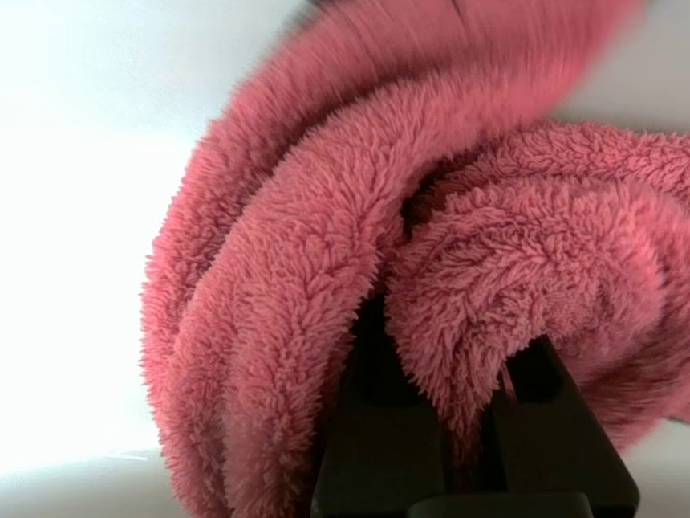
the surface at (241, 30) camera distance (mm):
111
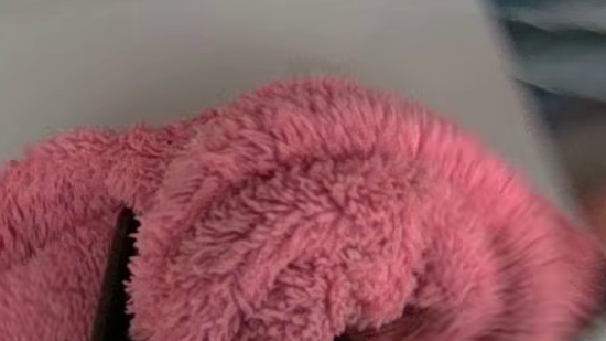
the surface at (285, 60) camera distance (mm):
179
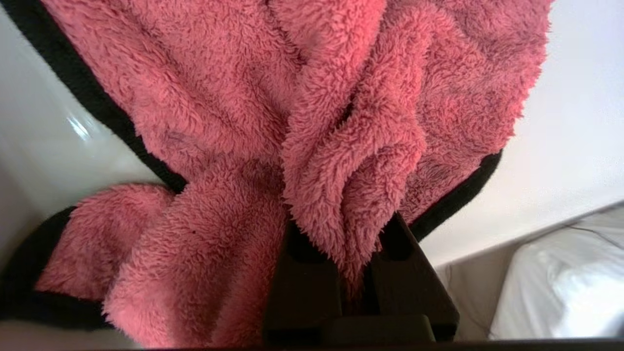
the surface at (188, 168) camera distance (mm):
118
